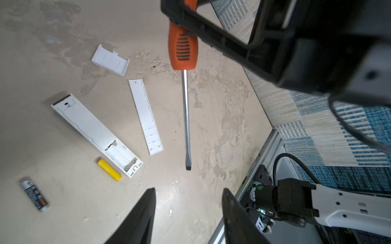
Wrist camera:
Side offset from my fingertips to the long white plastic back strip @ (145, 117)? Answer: Just about 8.3 cm to the left.
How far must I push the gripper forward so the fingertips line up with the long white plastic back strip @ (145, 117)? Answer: 19.3 cm more.
